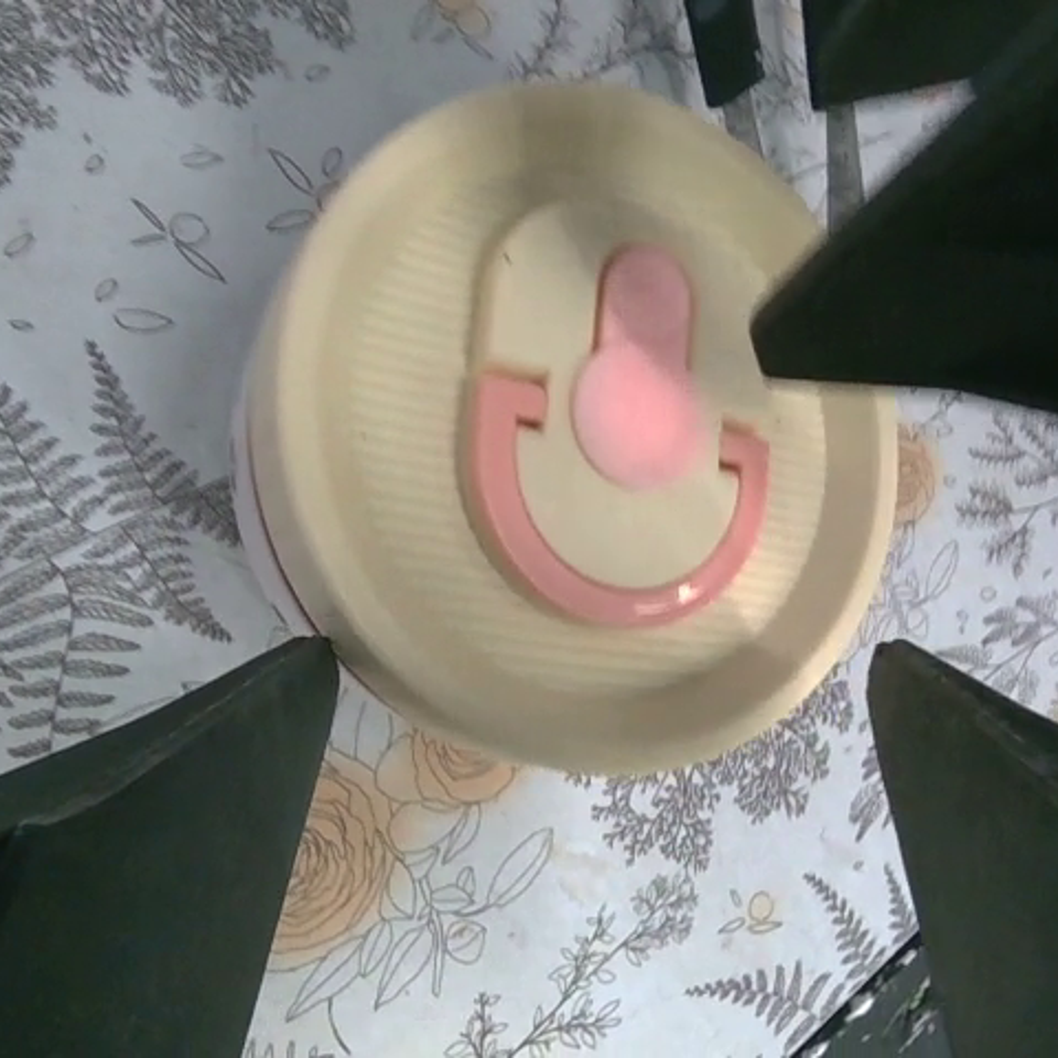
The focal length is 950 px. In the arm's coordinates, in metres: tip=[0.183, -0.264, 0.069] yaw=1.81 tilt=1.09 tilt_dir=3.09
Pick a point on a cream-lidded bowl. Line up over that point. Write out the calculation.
Cream-lidded bowl: pixel (583, 571)
Going straight down, the gripper lands at: (592, 659)
Gap right in the picture ≈ -0.004 m
Gap up in the picture ≈ 0.014 m
Picture right, in the arm's axes = (cos(yaw), sin(yaw)) = (cos(1.81), sin(1.81)) = (-0.237, 0.972)
Picture up, in the arm's axes = (-sin(yaw), cos(yaw)) = (-0.972, -0.237)
Move = gap right × picture right + gap up × picture up = -0.004 × (-0.237, 0.972) + 0.014 × (-0.972, -0.237) = (-0.013, -0.007) m
New position = tip + move = (0.183, -0.264) + (-0.013, -0.007) = (0.170, -0.271) m
Length of the move = √((-0.013)² + (-0.007)²) = 0.015 m
Lined up before moving (within 0.02 m)? 0.015 < 0.02, so yes
